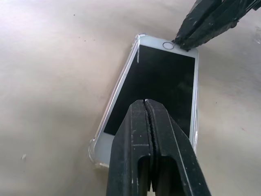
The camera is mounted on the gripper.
[request] Camera-to-point at (x=110, y=69) range (centimeters)? A rough figure will do.
[reply] 13
[request] Please report the distance between the lens and the point at (x=192, y=150). Use centimeters. A rough figure will do.
[reply] 6
[request] what depth is the point at (x=112, y=89) at
Use centimeters. A rough figure will do.
[reply] 12
[request] From where the camera sits, does the point at (x=63, y=40) lie nearer than the point at (x=90, y=180)? Answer yes or no.
[reply] No
[request] Quick sanity check: the point at (x=246, y=102) more than 6.1 centimeters out from the camera? Answer yes or no.
[reply] Yes
[request] Roughly how far is the point at (x=224, y=172) from the point at (x=90, y=180) in the actual scene (centimeters)? A rough figure will do.
[reply] 8
